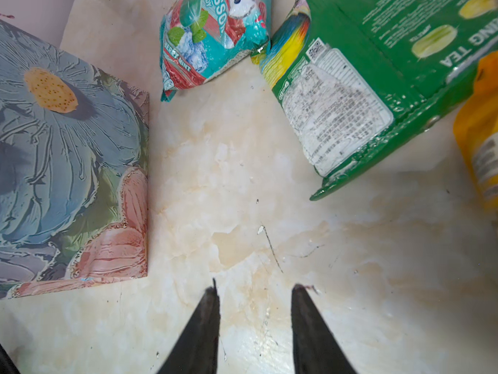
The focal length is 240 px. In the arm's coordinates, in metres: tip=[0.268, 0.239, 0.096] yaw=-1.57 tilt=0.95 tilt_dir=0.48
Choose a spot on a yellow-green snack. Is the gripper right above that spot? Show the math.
Yellow-green snack: at (433, 42)
Spot straight below the gripper: (318, 278)
Offset right in the image ~ 0.082 m
Offset up in the image ~ 0.106 m
Image right, in the arm's axes = (cos(yaw), sin(yaw)) = (cos(-1.57), sin(-1.57)) = (0.001, -1.000)
Image up, in the arm's axes = (-sin(yaw), cos(yaw)) = (1.000, 0.001)
Move = offset right * image right + offset up * image up = 0.082 * (0.001, -1.000) + 0.106 * (1.000, 0.001) = (0.106, -0.082) m
Target = tip + move = (0.268, 0.239) + (0.106, -0.082) = (0.374, 0.157) m
Distance to move = sqrt(0.106**2 + (-0.082)**2) = 0.134 m
Lined up (within 0.02 m)? 0.134 >= 0.02, so no
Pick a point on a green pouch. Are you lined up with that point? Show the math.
Green pouch: at (395, 21)
Spot straight below the gripper: (318, 278)
Offset right in the image ~ 0.069 m
Offset up in the image ~ 0.126 m
Image right, in the arm's axes = (cos(yaw), sin(yaw)) = (cos(-1.57), sin(-1.57)) = (0.001, -1.000)
Image up, in the arm's axes = (-sin(yaw), cos(yaw)) = (1.000, 0.001)
Move = offset right * image right + offset up * image up = 0.069 * (0.001, -1.000) + 0.126 * (1.000, 0.001) = (0.126, -0.069) m
Target = tip + move = (0.268, 0.239) + (0.126, -0.069) = (0.394, 0.170) m
Distance to move = sqrt(0.126**2 + (-0.069)**2) = 0.144 m
Lined up (within 0.02 m)? 0.144 >= 0.02, so no
